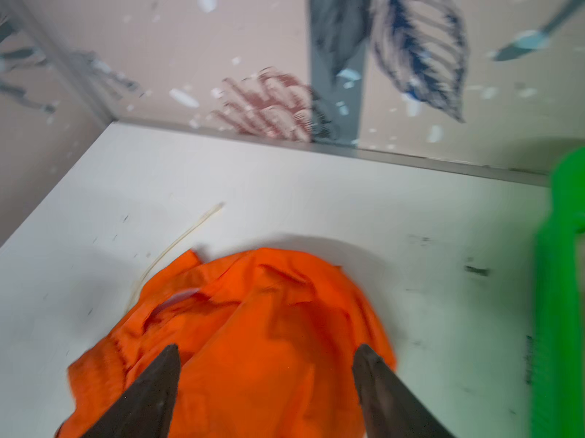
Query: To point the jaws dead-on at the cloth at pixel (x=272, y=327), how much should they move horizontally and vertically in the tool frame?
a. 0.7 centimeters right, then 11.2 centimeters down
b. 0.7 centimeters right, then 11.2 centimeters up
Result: a
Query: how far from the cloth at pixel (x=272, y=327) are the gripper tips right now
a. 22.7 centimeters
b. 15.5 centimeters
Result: b
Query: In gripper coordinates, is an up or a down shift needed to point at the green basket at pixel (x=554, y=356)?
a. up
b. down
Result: b
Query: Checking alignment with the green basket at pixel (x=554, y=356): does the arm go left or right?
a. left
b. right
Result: b
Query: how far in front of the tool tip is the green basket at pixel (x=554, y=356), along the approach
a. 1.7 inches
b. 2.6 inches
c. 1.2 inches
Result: b
